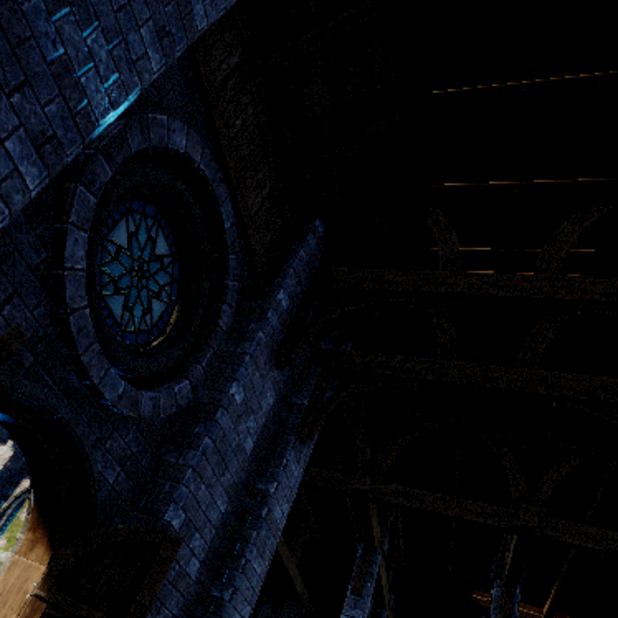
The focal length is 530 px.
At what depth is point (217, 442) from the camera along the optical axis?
5.11 metres

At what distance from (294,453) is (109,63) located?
541cm

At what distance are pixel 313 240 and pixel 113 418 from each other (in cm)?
397

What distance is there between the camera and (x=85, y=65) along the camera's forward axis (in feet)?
10.6

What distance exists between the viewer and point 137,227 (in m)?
4.72

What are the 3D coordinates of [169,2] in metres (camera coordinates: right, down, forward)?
(-1.05, -2.14, 4.03)

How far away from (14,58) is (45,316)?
153 centimetres

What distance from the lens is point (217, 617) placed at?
555cm

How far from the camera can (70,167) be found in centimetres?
364

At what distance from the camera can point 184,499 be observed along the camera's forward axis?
457 cm

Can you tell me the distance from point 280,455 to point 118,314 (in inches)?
139

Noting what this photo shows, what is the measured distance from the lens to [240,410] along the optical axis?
5.57 metres

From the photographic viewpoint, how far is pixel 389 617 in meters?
15.8

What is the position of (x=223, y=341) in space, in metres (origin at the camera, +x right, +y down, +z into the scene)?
(-0.96, 0.38, 5.68)

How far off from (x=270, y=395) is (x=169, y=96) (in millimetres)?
3362

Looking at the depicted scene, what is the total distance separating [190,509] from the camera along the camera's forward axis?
469 cm

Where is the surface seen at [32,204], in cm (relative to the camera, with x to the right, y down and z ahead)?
(-182, -67, 333)

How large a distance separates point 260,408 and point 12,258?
11.5 ft
